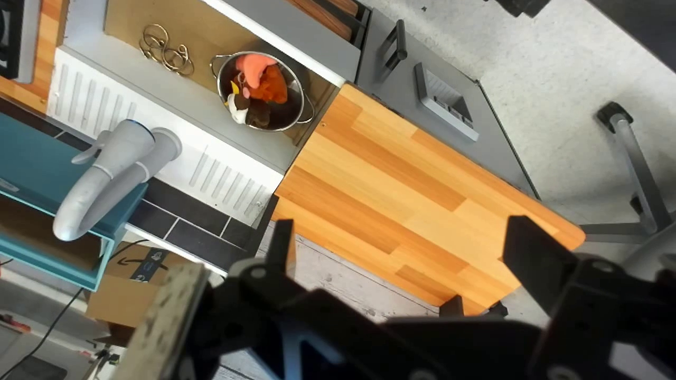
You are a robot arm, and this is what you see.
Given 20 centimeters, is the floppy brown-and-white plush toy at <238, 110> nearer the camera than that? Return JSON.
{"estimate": false}
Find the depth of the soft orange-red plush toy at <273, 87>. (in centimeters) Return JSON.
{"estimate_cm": 52.5}
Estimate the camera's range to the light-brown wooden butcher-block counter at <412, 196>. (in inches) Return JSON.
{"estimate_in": 20.7}
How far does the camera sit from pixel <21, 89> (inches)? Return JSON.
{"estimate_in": 20.3}
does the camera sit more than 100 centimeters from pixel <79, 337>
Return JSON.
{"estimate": true}
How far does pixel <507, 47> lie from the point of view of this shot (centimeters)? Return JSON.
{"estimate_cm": 90.9}
